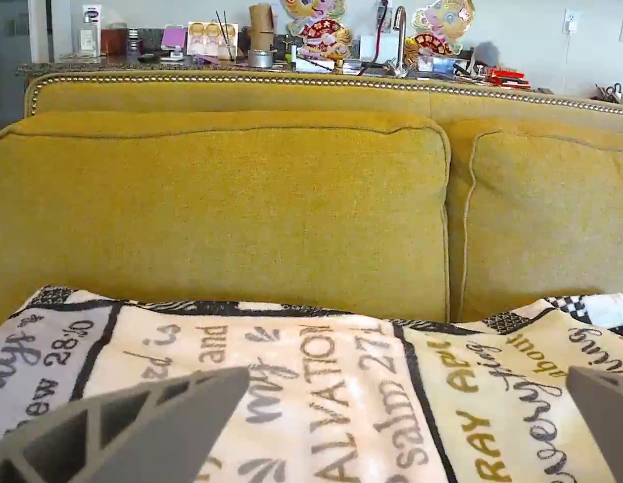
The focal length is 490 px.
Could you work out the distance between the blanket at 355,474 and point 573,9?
242.7cm.
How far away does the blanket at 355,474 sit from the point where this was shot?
33.8cm.
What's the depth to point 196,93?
83.1cm.
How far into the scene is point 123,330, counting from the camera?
49.7cm.
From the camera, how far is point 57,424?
7.8cm.
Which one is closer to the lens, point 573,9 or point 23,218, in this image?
Point 23,218.
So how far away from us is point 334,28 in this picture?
209.4cm.
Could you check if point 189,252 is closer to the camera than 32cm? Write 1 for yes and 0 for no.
0
